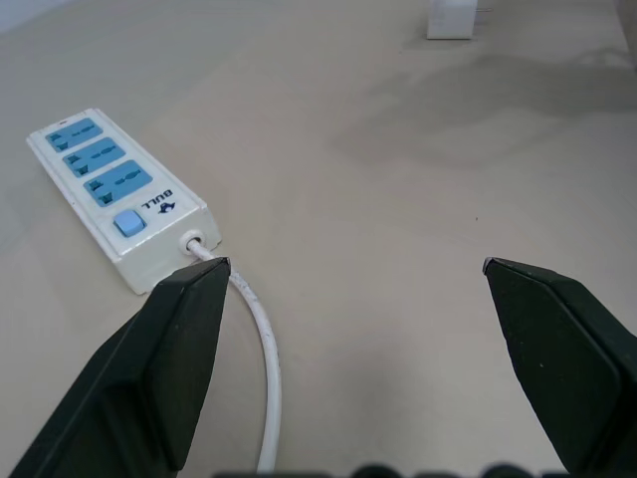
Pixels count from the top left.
Prompt: The spot at (x=389, y=83) vs the spot at (x=502, y=319): is the first one farther from the camera?
Options: No | Yes
Response: Yes

Prompt: the spot at (x=406, y=115) further than 400 mm from cam
Options: No | Yes
Response: No

Prompt: Find the distance between the spot at (x=413, y=100) and the camera.
Options: 187 mm | 324 mm | 108 mm
Response: 324 mm

Prompt: i need the depth for the spot at (x=88, y=149)
Options: 967 mm | 132 mm | 256 mm | 498 mm
Response: 256 mm

